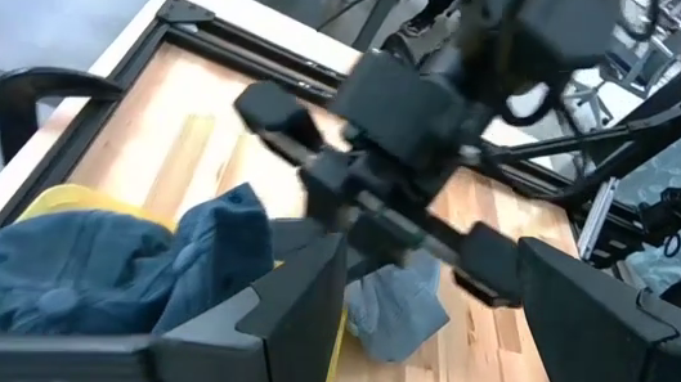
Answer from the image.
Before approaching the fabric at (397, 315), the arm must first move 1.6 centimeters left and 22.2 centimeters down.
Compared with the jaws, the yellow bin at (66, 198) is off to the left.
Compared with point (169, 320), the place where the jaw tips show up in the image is higher.
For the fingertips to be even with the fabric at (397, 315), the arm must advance 26.6 centimeters.
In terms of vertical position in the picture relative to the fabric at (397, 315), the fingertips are further up.
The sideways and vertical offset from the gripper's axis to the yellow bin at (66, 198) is 26.9 centimeters left and 6.3 centimeters down.
